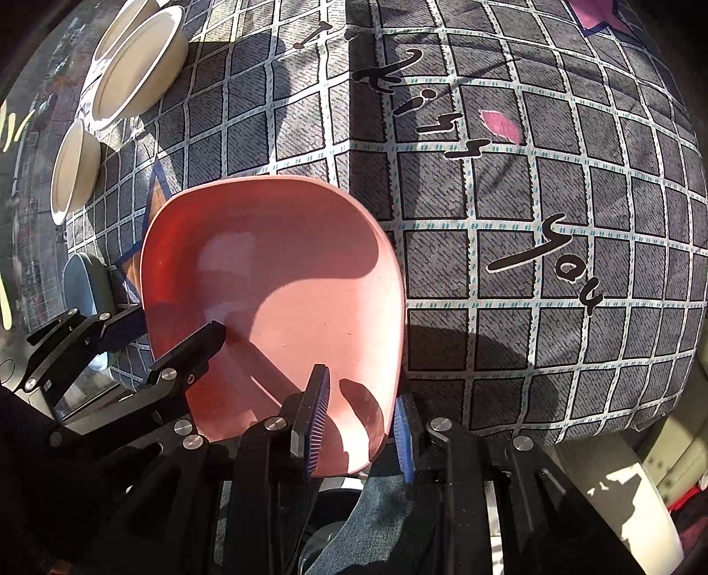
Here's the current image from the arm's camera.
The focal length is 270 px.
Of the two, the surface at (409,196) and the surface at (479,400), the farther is the surface at (479,400).
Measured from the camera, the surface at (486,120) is 4.6 in away.
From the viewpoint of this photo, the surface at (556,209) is 4.8 in away.
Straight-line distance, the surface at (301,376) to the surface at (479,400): 4.6 in.
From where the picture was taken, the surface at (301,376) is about 5.5 in away.
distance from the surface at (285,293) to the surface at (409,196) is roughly 3.3 in
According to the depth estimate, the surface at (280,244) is 4.9 in from the camera.
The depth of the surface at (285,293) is 5.2 in.
